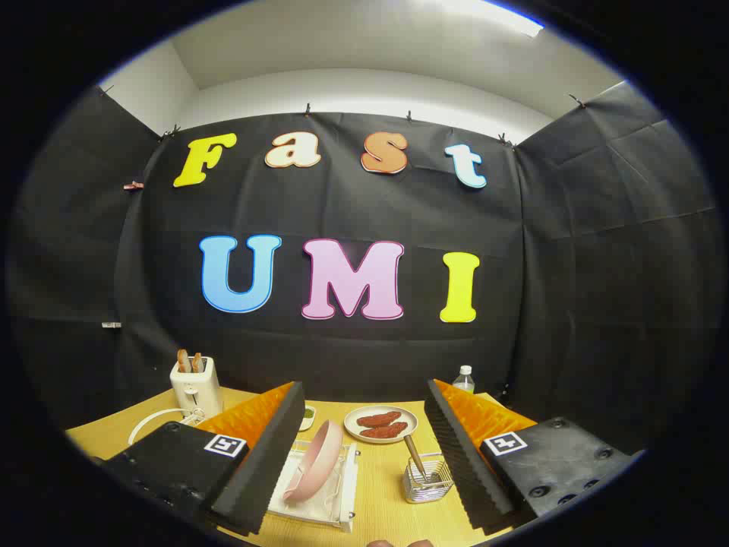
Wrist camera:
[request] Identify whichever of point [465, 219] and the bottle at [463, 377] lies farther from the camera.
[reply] point [465, 219]
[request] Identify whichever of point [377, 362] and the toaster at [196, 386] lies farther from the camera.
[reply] point [377, 362]
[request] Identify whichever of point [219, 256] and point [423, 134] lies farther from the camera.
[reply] point [423, 134]
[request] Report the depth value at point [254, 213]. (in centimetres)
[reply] 80.3
